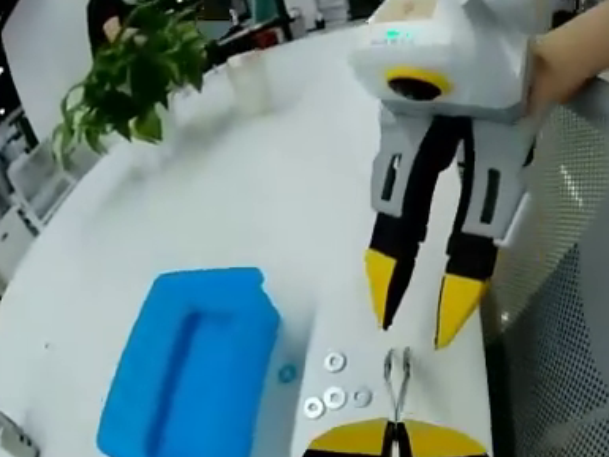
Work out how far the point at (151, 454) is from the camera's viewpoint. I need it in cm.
20.8 cm

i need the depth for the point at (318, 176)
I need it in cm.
41.6 cm

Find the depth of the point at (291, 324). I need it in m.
0.266 m

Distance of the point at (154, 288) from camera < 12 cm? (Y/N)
N

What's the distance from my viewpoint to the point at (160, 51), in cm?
53.4 cm

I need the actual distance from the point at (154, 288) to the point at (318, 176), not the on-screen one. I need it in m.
0.238 m

